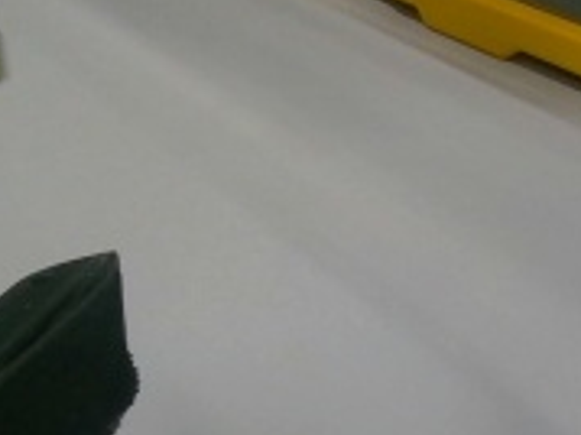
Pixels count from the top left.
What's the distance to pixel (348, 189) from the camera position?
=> That's 25.6 cm.
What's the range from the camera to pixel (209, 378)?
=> About 19.0 cm from the camera.
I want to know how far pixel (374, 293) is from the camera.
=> Depth: 21.5 cm.
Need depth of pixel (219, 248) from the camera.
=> Its depth is about 23.0 cm.
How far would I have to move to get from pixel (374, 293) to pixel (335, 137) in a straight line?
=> I'd say 8.8 cm.
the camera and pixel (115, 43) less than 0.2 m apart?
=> No.
